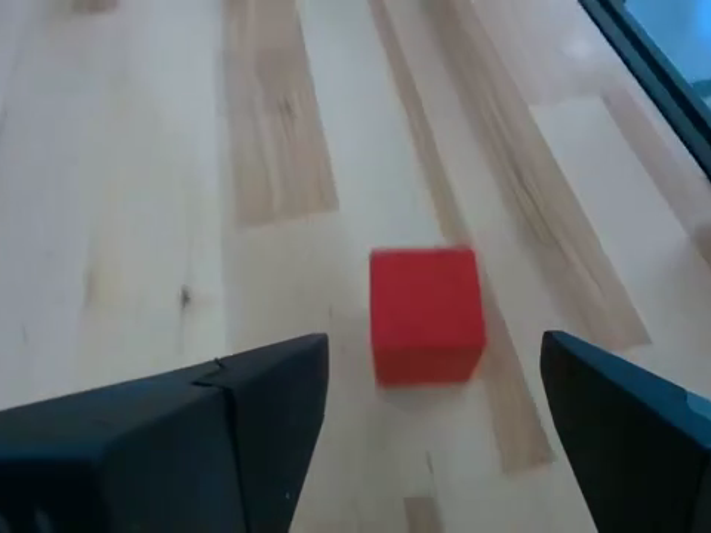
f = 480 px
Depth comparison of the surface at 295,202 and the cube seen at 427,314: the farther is the surface at 295,202.
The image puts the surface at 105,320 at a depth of 161 millimetres.
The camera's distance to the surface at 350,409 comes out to 140 millimetres.
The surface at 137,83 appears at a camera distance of 224 millimetres.
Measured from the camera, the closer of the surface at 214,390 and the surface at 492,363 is the surface at 214,390.
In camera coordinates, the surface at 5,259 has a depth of 177 millimetres.
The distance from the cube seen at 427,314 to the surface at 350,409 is 40 millimetres.
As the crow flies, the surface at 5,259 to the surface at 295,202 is 103 millimetres.
